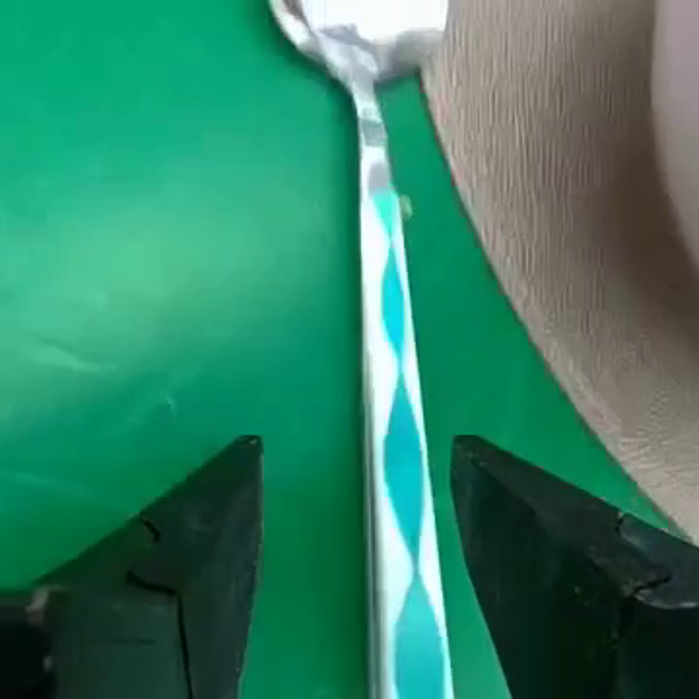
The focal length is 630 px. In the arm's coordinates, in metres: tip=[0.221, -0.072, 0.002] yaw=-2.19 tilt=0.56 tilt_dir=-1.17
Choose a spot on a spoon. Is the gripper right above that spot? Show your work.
Spoon: at (389, 332)
Spot straight below the gripper: (334, 462)
Offset right in the image ≈ 0.011 m
Offset up in the image ≈ 0.025 m
Image right, in the arm's axes = (cos(yaw), sin(yaw)) = (cos(-2.19), sin(-2.19)) = (-0.580, -0.814)
Image up, in the arm's axes = (-sin(yaw), cos(yaw)) = (0.814, -0.580)
Move = offset right × image right + offset up × image up = 0.011 × (-0.580, -0.814) + 0.025 × (0.814, -0.580) = (0.014, -0.023) m
New position = tip + move = (0.221, -0.072) + (0.014, -0.023) = (0.235, -0.095) m
Distance to move = √(0.014² + (-0.023)²) = 0.027 m
Lined up (within 0.02 m)? 0.027 ≥ 0.02, so no
